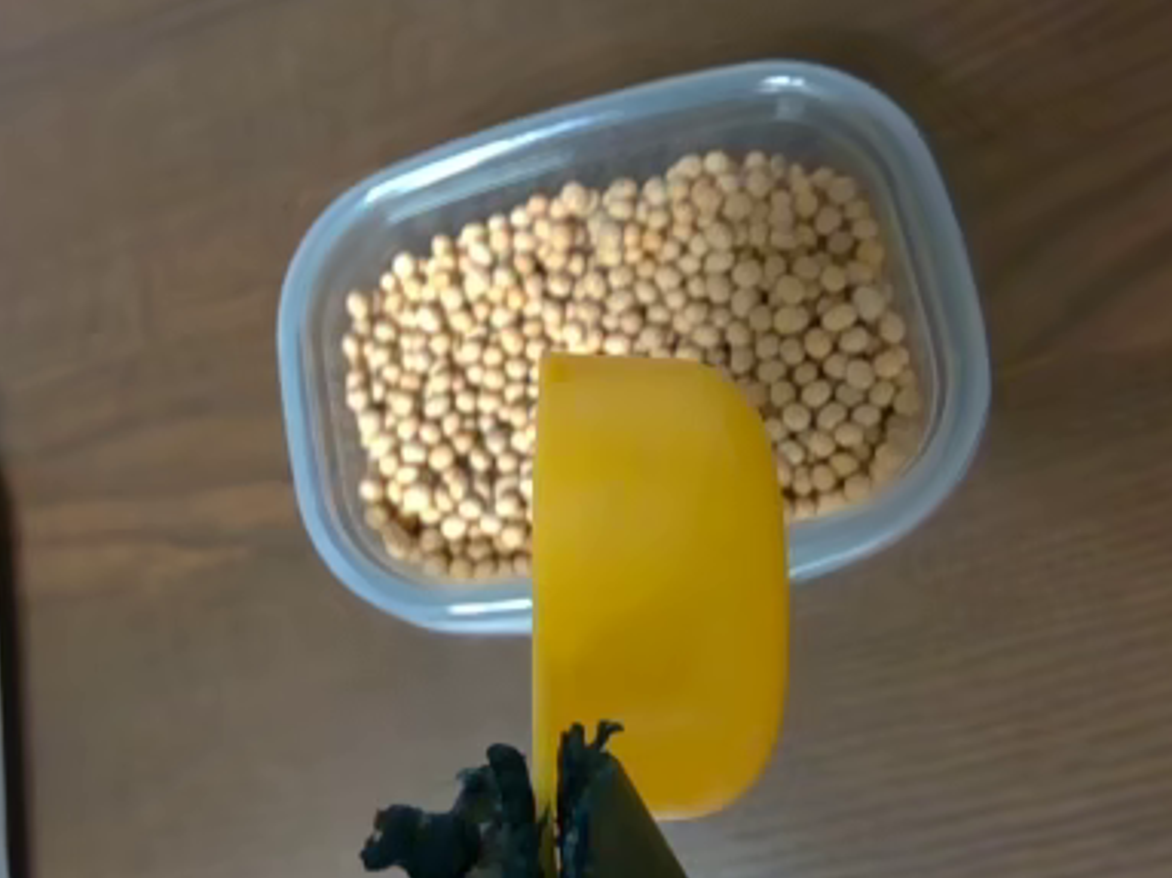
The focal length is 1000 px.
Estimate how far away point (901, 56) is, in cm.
29.1
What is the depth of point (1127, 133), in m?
0.272
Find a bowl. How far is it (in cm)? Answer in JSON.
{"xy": [787, 108], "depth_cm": 23.1}
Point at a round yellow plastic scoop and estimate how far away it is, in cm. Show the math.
Position in the image: (659, 509)
Opposite edges: (533, 585), (784, 585)
Span in the image = 784 - 533 = 251 px
Physical span ≈ 3.0 cm
Distance from the camera = focal length × physical span / span in the image = 1000 × 3.0 / 251 = 12.0 cm
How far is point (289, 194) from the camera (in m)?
0.339
